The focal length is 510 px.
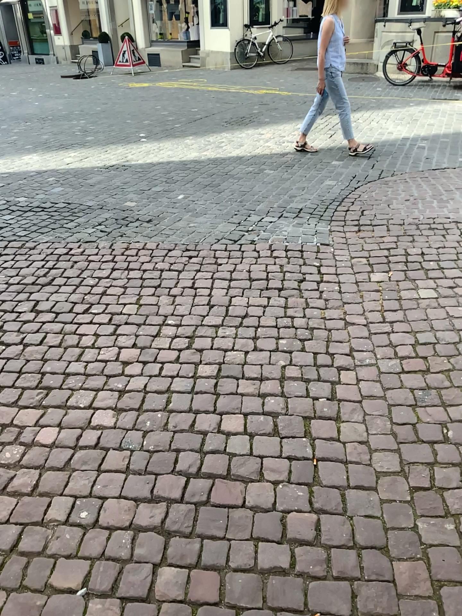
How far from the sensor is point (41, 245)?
383cm

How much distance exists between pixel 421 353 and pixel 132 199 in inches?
121

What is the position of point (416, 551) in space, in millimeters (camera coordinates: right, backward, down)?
(564, -1541, 756)

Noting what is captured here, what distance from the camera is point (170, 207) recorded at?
4.45 m

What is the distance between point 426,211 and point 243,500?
311 centimetres

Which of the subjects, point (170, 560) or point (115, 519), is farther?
point (115, 519)

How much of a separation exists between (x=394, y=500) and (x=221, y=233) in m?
2.59

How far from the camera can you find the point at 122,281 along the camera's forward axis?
3250 mm

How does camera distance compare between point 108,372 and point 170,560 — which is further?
point 108,372

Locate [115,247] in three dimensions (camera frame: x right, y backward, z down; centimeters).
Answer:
(-84, -373, -39)

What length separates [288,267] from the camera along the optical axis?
337cm

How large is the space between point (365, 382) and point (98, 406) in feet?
3.86

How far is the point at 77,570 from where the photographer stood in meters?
1.53

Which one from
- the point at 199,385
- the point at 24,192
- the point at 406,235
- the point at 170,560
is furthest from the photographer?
the point at 24,192

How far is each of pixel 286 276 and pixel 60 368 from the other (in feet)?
4.91

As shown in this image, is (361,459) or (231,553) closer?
(231,553)

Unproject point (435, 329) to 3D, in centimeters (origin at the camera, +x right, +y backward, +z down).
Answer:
(104, -257, 14)

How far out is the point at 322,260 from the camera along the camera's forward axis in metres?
3.45

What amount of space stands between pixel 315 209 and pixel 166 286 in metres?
1.75

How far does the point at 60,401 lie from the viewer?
223 centimetres

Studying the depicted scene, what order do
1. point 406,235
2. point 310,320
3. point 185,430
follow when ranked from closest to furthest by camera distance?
point 185,430 < point 310,320 < point 406,235

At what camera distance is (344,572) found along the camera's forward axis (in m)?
1.50

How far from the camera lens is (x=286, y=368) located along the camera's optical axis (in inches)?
93.8
